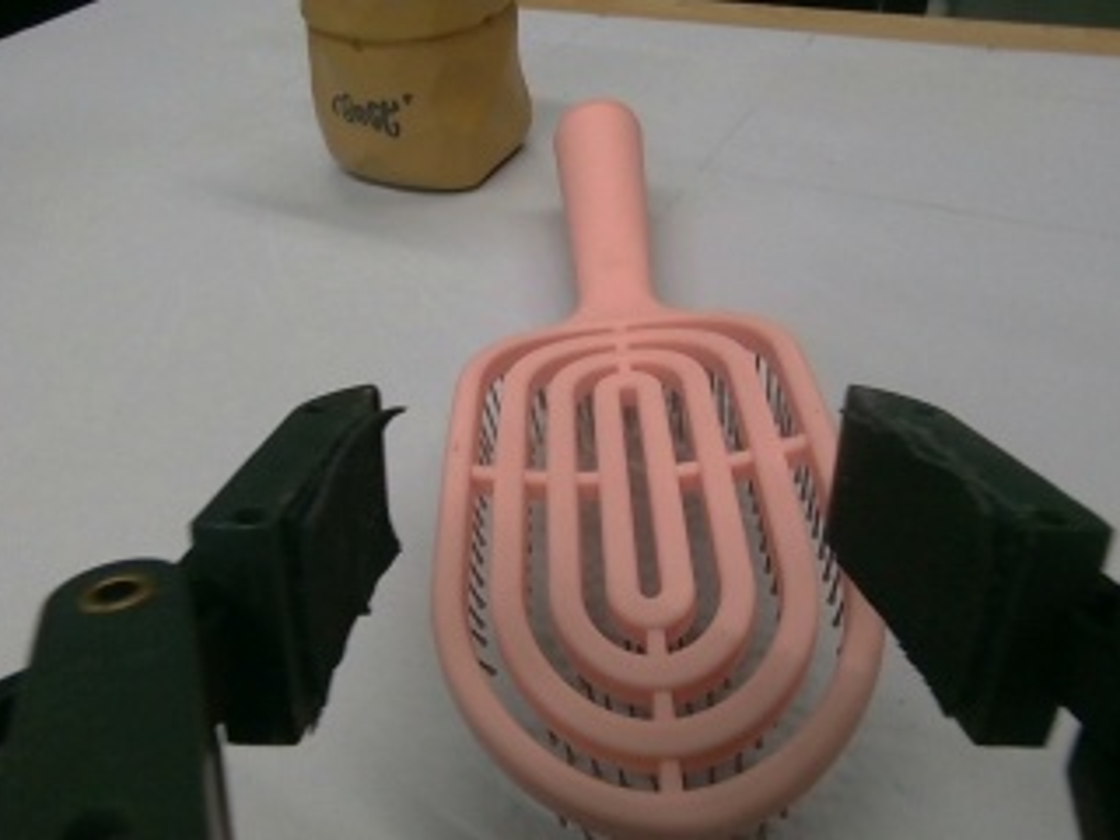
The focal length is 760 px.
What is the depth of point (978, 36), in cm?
37.4
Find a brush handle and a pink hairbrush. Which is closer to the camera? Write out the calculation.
Brush handle: pixel (596, 138), depth ≈ 22.9 cm
Pink hairbrush: pixel (645, 593), depth ≈ 13.2 cm
Comparison: 13.2 < 22.9
Closer to the camera: pink hairbrush
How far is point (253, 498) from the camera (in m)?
0.072
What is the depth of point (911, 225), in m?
0.247
